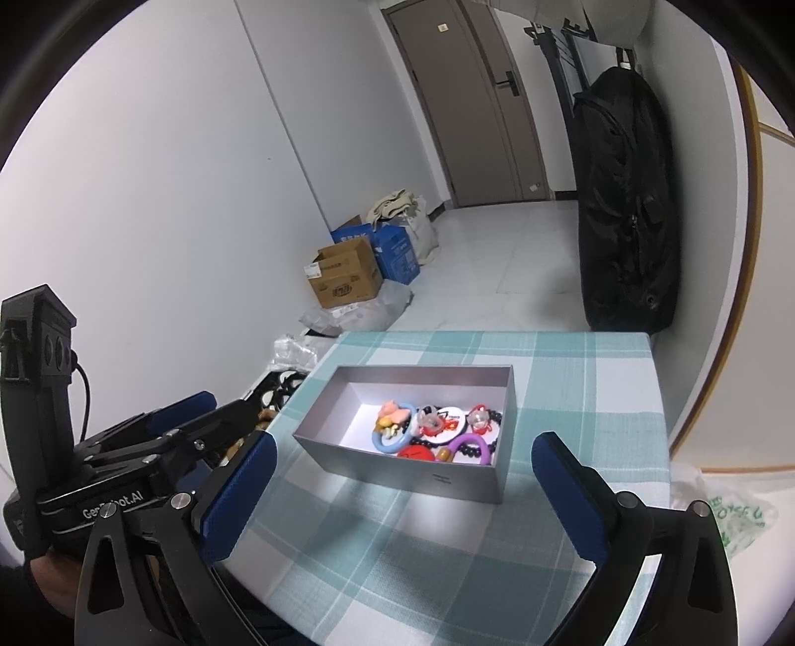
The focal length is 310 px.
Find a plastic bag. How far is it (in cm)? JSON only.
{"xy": [373, 315], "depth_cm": 120.2}
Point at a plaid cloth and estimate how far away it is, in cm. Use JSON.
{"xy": [352, 561], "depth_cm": 20.3}
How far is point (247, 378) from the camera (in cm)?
109.4
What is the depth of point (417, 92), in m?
1.822
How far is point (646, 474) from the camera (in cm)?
17.1
